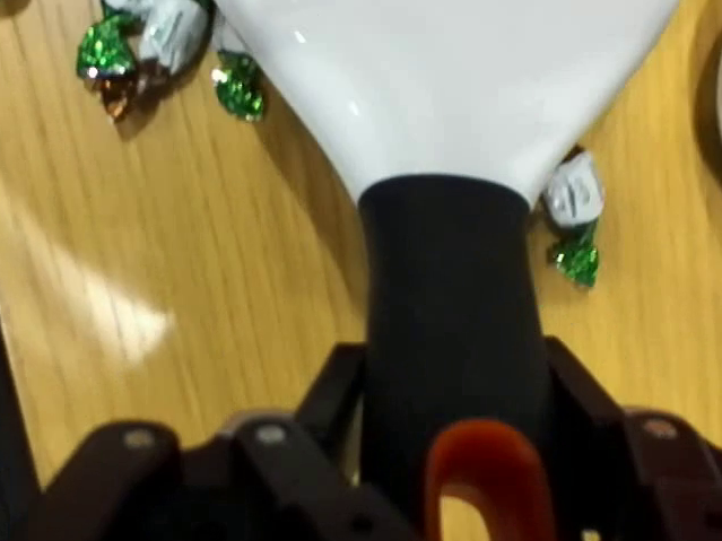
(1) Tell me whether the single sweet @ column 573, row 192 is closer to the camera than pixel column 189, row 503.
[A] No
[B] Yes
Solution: A
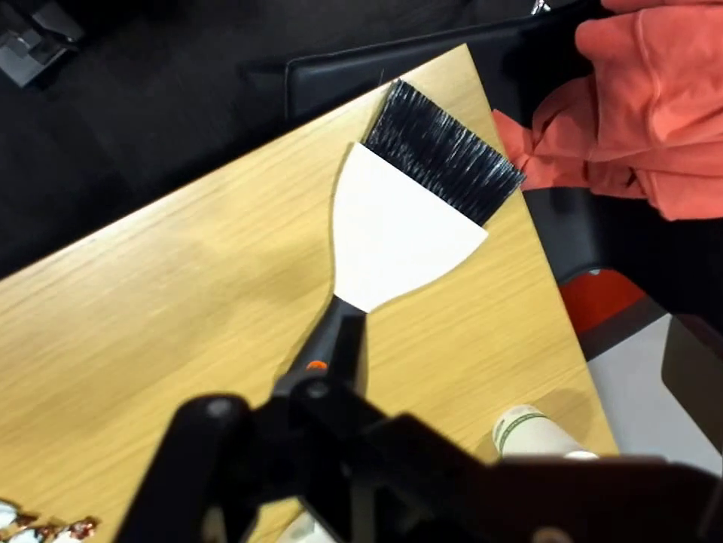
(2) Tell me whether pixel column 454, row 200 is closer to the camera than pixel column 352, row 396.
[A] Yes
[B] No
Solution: B
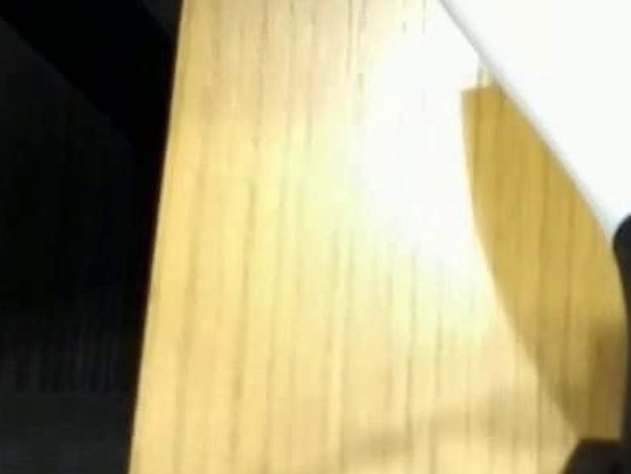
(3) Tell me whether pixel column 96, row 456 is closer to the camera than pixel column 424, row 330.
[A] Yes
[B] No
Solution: B
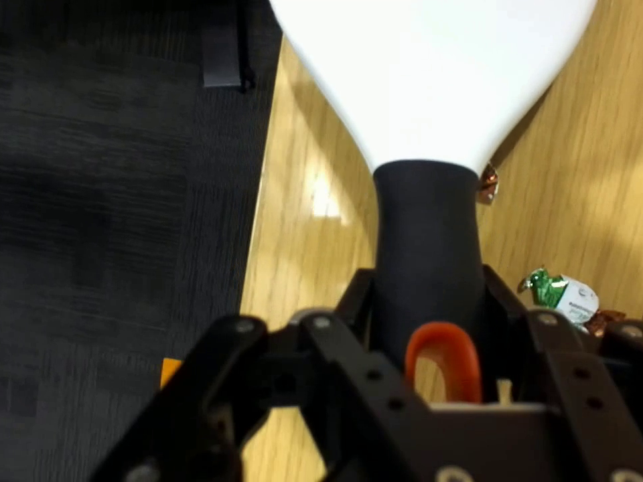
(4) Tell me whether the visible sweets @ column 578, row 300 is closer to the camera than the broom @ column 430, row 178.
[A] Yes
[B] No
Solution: B
